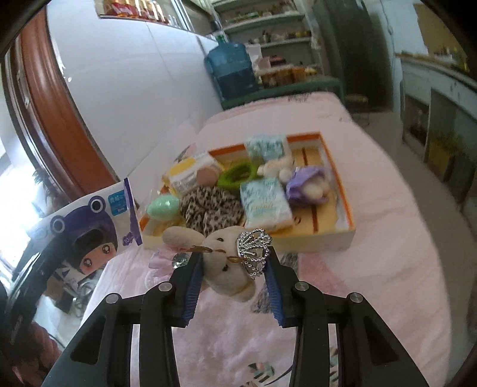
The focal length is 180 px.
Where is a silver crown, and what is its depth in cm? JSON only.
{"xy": [257, 239], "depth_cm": 11.2}
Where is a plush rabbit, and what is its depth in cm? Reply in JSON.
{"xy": [227, 277], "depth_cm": 10.5}
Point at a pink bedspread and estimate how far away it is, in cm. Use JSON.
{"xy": [229, 356], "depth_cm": 12.7}
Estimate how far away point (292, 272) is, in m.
0.088
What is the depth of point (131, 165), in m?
0.384
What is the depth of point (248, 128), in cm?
50.6
